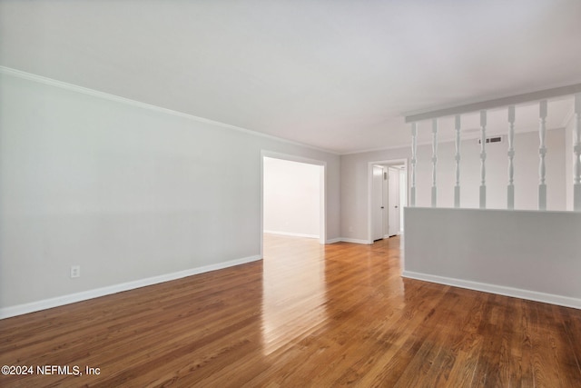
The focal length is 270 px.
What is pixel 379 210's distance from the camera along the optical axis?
7.61 meters

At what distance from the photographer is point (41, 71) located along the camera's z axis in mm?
2768

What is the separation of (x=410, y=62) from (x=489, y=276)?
115 inches

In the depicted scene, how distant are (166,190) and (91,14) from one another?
8.02ft

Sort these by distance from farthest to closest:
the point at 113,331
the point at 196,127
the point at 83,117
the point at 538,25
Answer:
the point at 196,127 → the point at 83,117 → the point at 113,331 → the point at 538,25

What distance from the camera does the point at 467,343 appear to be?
225cm

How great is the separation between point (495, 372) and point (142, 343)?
2.68 meters

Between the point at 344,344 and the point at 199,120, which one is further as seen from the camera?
the point at 199,120

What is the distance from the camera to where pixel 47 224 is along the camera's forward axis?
2.96 meters

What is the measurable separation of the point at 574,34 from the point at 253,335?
360 cm

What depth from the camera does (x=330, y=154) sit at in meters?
7.37

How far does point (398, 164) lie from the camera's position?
7680 millimetres

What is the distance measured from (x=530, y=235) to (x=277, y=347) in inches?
131

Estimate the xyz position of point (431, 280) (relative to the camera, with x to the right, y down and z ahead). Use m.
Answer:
(2.06, 1.26, 3.94)

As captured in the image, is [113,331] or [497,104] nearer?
[113,331]

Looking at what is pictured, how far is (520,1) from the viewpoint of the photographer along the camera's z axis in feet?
5.81

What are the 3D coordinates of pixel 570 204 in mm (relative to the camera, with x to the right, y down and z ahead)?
(4711, 183, 4531)

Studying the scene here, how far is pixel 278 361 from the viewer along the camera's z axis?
1976 mm

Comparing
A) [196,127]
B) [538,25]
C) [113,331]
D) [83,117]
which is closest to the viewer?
[538,25]

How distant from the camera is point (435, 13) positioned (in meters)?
1.88

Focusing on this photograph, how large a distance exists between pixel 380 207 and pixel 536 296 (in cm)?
453

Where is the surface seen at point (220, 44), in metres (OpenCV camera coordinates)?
(-0.59, -1.26, 2.26)

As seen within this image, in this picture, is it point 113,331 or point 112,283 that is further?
point 112,283
